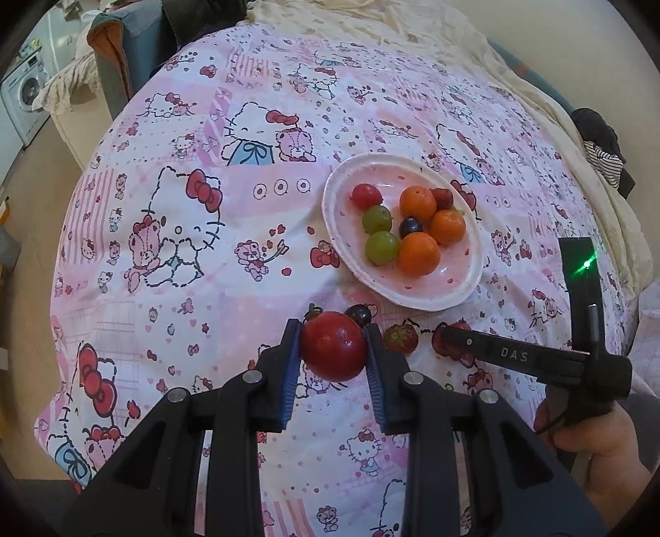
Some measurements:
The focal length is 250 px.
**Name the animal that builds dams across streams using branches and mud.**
The beaver

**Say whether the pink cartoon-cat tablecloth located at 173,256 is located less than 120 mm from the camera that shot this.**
nope

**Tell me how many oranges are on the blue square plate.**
The plate is actually pink and round, and it holds three orange fruits.

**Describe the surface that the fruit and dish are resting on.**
They rest on a table covered with a Hello Kitty patterned cloth.

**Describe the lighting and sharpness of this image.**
Soft indoor light, fairly sharp

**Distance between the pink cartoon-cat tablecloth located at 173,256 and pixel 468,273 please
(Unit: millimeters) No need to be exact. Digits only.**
301

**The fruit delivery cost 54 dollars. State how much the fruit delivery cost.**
The fruit delivery cost 54 dollars.

